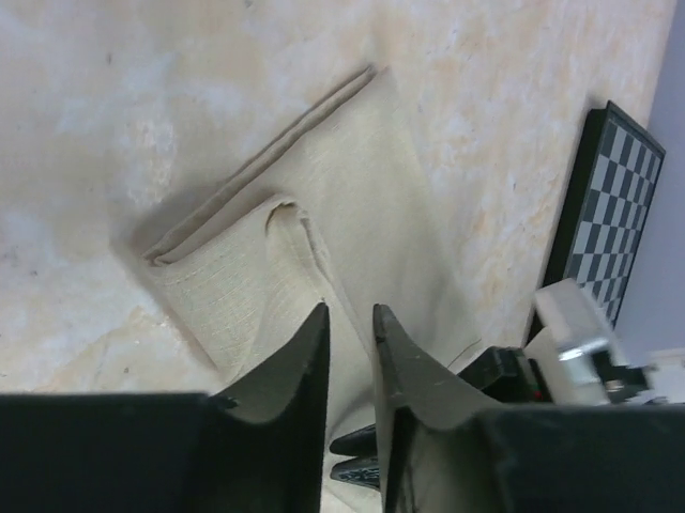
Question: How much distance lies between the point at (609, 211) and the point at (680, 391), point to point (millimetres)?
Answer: 389

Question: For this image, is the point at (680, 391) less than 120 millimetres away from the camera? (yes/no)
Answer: No

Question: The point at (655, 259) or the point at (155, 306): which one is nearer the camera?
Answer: point at (155, 306)

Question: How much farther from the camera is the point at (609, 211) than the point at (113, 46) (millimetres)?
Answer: 380

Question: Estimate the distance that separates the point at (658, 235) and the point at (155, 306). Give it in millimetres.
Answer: 762

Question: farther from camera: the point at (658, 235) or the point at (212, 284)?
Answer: point at (658, 235)

